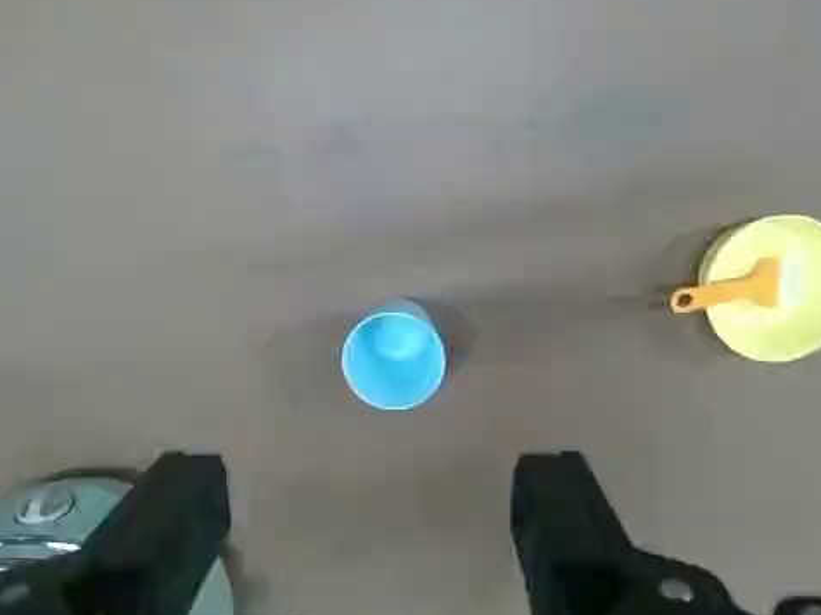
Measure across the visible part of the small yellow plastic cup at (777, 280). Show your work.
Actual size ≈ 11.4 cm
Opposite edges: (758, 220), (803, 356)
Apparent size = √((803 − 758)² + (356 − 220)²) = 143 px
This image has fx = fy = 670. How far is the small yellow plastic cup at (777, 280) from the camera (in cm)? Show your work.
Distance from the camera = focal length × actual size / apparent size = 670 × 11.4 / 143 = 53.4 cm
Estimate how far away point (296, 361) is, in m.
0.582
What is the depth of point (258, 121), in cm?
54.5
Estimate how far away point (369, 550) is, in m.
0.616
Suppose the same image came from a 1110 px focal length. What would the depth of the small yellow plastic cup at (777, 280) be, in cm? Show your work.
Distance from the camera = focal length × actual size / apparent size = 1110 × 11.4 / 143 = 88.5 cm
